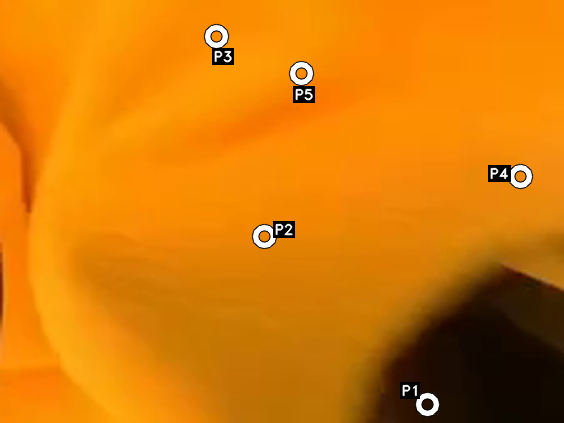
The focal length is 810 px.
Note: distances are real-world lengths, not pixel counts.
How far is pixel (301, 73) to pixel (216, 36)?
12 millimeters
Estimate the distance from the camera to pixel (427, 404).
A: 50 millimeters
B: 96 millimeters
B: 96 millimeters
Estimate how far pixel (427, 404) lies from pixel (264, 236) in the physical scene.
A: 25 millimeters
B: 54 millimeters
A: 25 millimeters
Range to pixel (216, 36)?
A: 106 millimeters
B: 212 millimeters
A: 106 millimeters
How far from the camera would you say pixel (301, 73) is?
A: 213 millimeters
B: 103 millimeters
B: 103 millimeters
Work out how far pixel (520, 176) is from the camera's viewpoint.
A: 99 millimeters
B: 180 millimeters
A: 99 millimeters
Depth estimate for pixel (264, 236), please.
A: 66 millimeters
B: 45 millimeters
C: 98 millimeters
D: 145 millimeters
C: 98 millimeters
